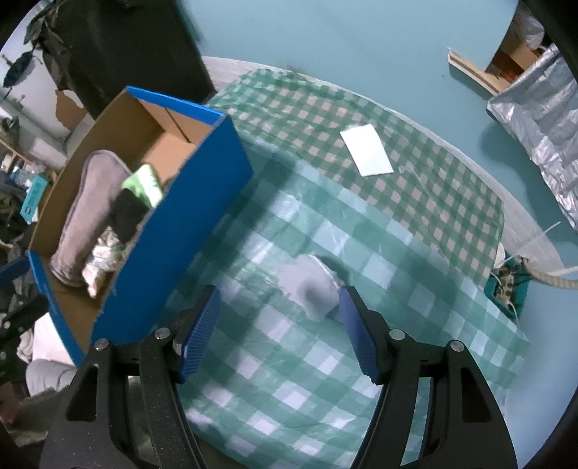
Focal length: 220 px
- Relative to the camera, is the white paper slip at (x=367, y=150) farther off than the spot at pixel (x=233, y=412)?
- yes
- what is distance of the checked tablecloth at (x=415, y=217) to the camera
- roughly 56.9 cm
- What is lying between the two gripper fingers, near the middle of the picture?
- It is a small, crumpled, pale grey or white piece of soft-looking material.
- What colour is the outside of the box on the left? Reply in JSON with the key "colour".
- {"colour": "blue"}
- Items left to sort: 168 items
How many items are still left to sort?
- 168 items
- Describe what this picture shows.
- A black two-fingered gripper is held over a green and white checked cloth with a crumpled pale item on it, beside an open box holding several soft items.
